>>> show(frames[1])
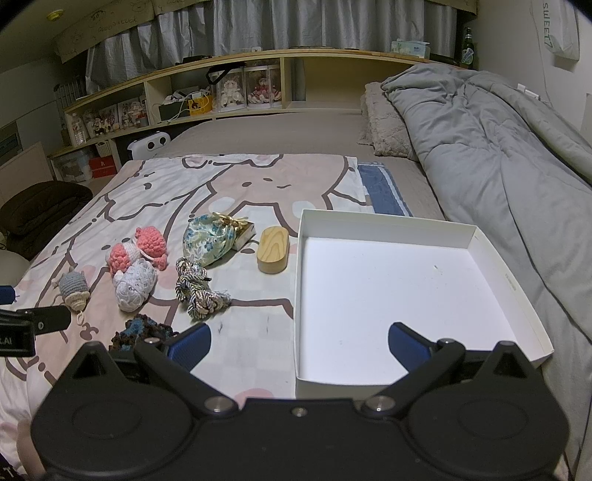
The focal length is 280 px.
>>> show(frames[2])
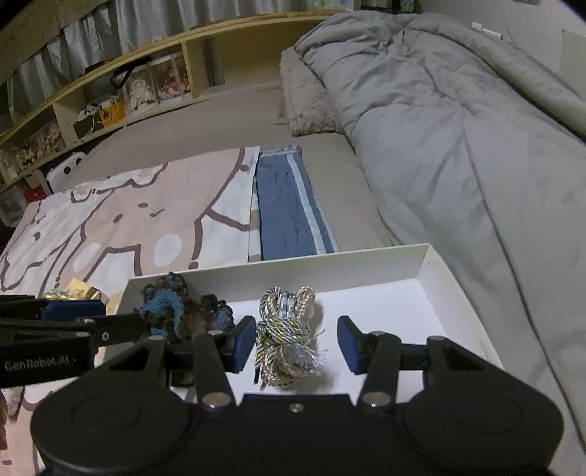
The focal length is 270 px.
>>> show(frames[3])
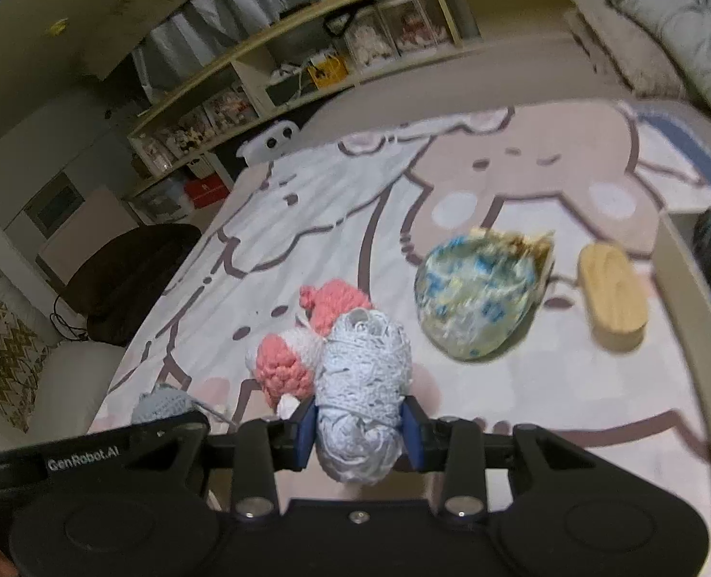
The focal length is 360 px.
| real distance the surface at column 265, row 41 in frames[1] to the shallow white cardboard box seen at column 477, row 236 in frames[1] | 141.1 cm |
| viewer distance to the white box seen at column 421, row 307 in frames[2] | 25.9 cm |
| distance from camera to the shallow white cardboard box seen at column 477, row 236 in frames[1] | 40.8 cm |
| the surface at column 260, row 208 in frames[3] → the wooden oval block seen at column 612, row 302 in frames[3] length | 48.3 cm |
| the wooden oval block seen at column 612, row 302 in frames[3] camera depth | 19.7 cm |
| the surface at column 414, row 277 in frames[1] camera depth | 37.6 cm |
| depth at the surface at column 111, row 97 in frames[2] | 85.6 cm |
